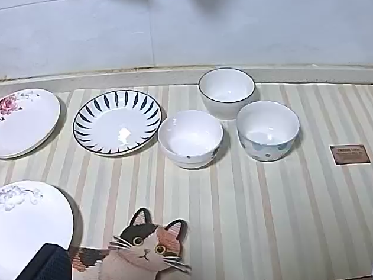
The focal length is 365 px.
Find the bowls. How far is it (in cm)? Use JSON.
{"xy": [267, 131], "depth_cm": 73.4}
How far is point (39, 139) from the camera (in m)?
0.71
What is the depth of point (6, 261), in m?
0.51
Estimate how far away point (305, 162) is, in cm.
68.3
